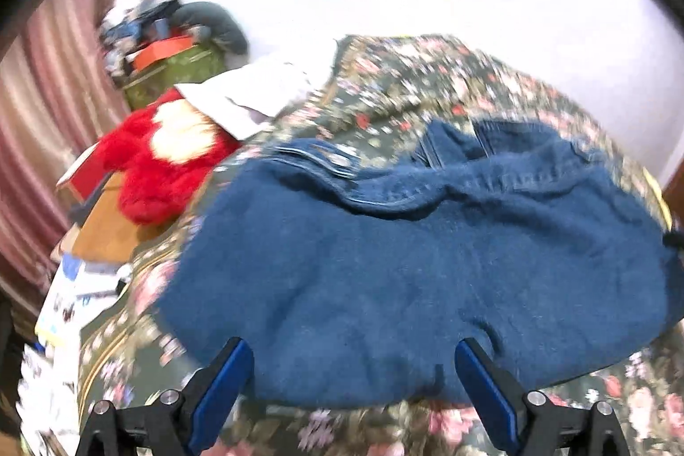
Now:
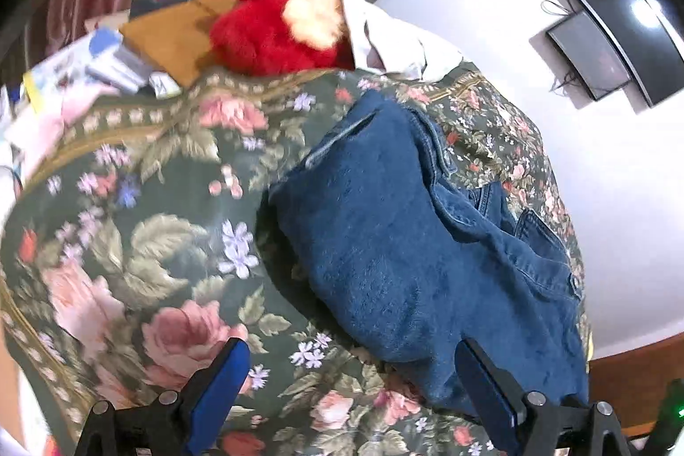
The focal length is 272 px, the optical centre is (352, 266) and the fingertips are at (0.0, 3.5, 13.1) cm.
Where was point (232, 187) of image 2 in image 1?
[175, 349]
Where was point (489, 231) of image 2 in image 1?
[448, 181]
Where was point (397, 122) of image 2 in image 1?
[262, 177]
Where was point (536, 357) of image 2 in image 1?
[593, 263]
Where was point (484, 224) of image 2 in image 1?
[442, 176]
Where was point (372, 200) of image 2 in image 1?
[269, 279]
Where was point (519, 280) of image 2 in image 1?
[514, 203]
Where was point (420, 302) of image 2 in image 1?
[373, 340]
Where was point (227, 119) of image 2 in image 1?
[151, 296]
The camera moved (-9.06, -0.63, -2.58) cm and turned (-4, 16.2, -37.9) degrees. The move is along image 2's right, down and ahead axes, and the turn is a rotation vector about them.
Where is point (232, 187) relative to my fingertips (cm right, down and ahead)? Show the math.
In image 1: (175, 349)
Lens distortion: too large to triangulate
Depth by eye ≈ 13.0 cm
Right of the camera ≈ -6.4 cm
Down from the camera ≈ -4.2 cm
Offset = (right, down, depth) - fingertips = (-6.4, -4.2, 13.0) - (0.0, 3.5, 13.1) = (-6.4, -7.7, -0.1) cm
Is that point where the fingertips would close? no
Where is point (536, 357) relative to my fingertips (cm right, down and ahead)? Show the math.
In image 1: (593, 263)
Lens distortion: large, but it has little effect on this depth
Corrected for the turn = (593, 263) rotated by (4, -16.2, 37.9) degrees = (450, 348)
Disparity in x = 450 - 536 = -86 px
Pixels from centre = 450 - 352 = 98 px
Depth = (focal length × move right - pixels from centre × move ahead) / disparity = (272 × (-9.06) - 98 × (-2.58)) / (-86) = (-2464.32 - (-252.84)) / (-86) = -2211.48 / (-86) = 25.7 cm
Right of the camera ≈ 21.9 cm
Down from the camera ≈ 10.8 cm
Offset = (right, down, depth) - fingertips = (21.9, 10.8, 25.7) - (0.0, 3.5, 13.1) = (21.9, 7.3, 12.6) cm
Is that point where the fingertips would close? no
